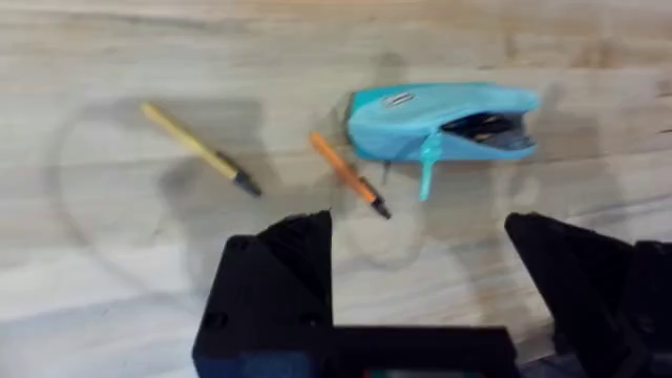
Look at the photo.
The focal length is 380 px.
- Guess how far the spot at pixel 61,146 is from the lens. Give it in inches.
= 14.2
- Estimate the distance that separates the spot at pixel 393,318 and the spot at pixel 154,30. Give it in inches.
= 17.2
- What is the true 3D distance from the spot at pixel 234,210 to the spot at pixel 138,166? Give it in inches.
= 4.2
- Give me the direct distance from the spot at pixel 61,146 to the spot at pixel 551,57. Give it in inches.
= 24.5
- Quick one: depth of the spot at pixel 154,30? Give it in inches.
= 14.8
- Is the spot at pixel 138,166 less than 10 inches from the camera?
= no
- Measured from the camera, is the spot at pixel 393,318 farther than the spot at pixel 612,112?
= no
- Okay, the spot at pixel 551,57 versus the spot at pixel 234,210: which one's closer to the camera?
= spot at pixel 234,210
